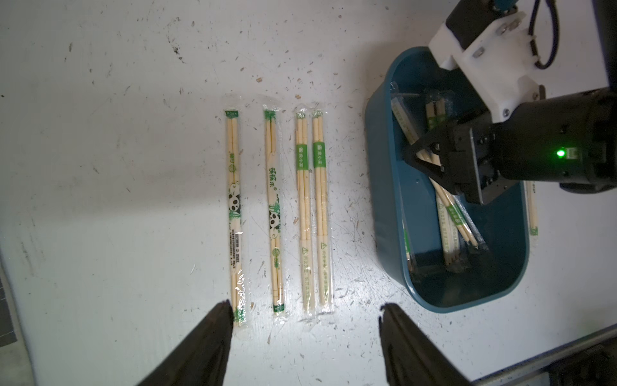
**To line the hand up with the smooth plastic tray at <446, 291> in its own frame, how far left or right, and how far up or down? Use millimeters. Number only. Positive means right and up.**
[149, -106]

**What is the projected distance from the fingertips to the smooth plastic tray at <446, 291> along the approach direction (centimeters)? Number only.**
9.9

